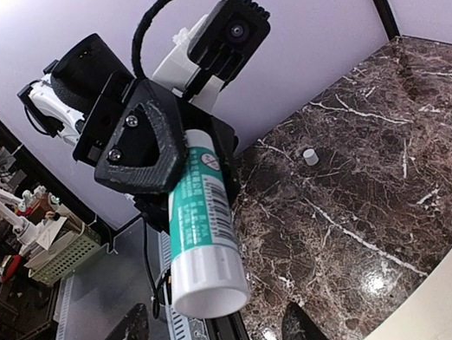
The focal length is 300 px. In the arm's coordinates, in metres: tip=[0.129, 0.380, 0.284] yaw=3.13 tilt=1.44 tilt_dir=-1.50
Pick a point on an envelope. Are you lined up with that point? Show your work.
Envelope: at (443, 322)
Where the gripper would land if it went straight down: (215, 317)
Gap right in the picture ≈ 0.118 m
Gap up in the picture ≈ 0.041 m
Picture right, in the arm's axes = (cos(yaw), sin(yaw)) = (cos(3.13), sin(3.13)) = (-1.000, 0.012)
Picture up, in the arm's axes = (-sin(yaw), cos(yaw)) = (-0.012, -1.000)
Move = gap right × picture right + gap up × picture up = 0.118 × (-1.000, 0.012) + 0.041 × (-0.012, -1.000) = (-0.118, -0.040) m
Goal = tip + move = (0.129, 0.380) + (-0.118, -0.040) = (0.011, 0.340) m
Distance to move = √((-0.118)² + (-0.040)²) = 0.125 m
Lined up (within 0.02 m)? 0.125 ≥ 0.02, so no
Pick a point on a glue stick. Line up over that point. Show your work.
Glue stick: at (201, 228)
Where the gripper would land if it went straight down: (215, 317)
Gap right in the picture ≈ 0.011 m, after correcting for the viewing angle (in raw pixels, the point is left of the landing spot)
Gap up in the picture ≈ 0.017 m
Picture right, in the arm's axes = (cos(yaw), sin(yaw)) = (cos(3.13), sin(3.13)) = (-1.000, 0.012)
Picture up, in the arm's axes = (-sin(yaw), cos(yaw)) = (-0.012, -1.000)
Move = gap right × picture right + gap up × picture up = 0.011 × (-1.000, 0.012) + 0.017 × (-0.012, -1.000) = (-0.011, -0.017) m
Goal = tip + move = (0.129, 0.380) + (-0.011, -0.017) = (0.118, 0.363) m
Distance to move = √((-0.011)² + (-0.017)²) = 0.02025 m
Already lined up (within 0.02 m)? 0.02025 ≥ 0.02, so no
